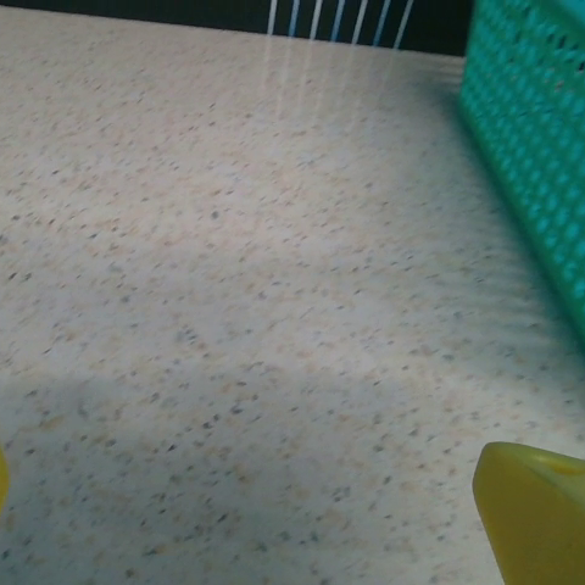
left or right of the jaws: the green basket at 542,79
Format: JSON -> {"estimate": "right"}
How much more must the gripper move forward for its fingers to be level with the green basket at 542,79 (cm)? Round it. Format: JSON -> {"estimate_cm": 17}
